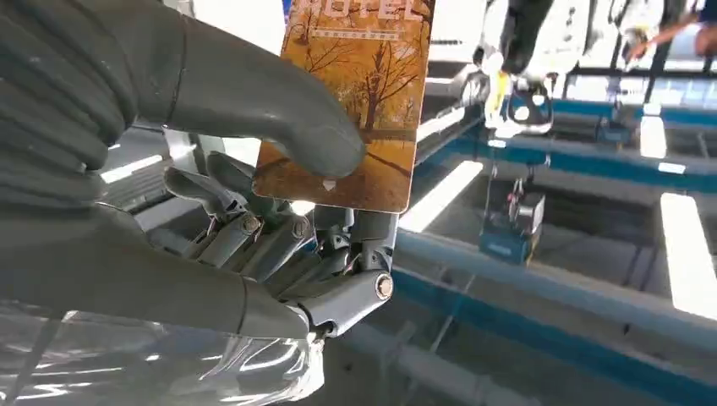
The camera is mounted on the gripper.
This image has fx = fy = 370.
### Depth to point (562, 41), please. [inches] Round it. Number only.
63

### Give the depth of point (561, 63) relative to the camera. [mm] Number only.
1665

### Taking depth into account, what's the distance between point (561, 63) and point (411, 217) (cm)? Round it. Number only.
155

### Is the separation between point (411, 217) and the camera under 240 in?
yes

